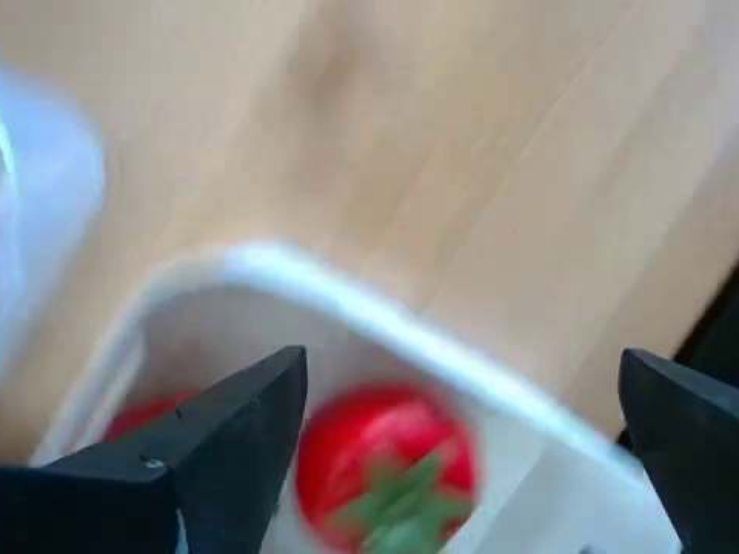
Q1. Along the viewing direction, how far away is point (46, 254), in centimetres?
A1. 19.5

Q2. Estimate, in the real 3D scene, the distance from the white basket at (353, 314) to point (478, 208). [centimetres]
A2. 7.1

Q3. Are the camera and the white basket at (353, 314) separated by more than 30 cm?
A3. No

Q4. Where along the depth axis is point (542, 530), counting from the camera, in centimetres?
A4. 26.6

